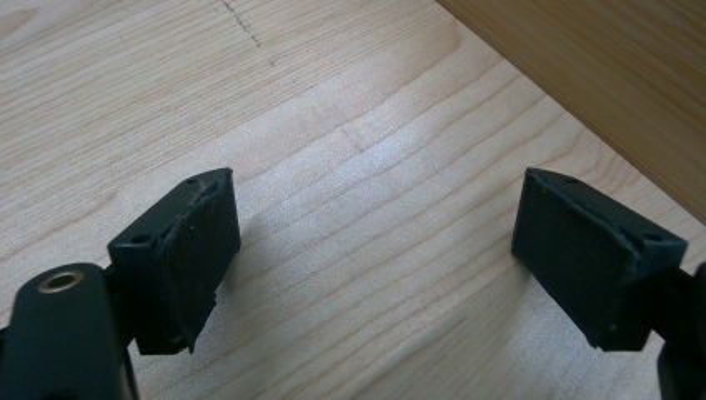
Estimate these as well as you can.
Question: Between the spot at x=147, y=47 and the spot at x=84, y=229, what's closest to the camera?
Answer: the spot at x=84, y=229

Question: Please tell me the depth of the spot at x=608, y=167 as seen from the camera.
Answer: 11.1 centimeters

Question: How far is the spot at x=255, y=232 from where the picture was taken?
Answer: 10.1 centimeters

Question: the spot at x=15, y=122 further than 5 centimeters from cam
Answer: yes

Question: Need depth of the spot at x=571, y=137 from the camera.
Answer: 11.5 centimeters

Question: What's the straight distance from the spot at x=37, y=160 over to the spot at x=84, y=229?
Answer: 3.0 centimeters

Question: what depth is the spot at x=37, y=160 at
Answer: 10.9 centimeters

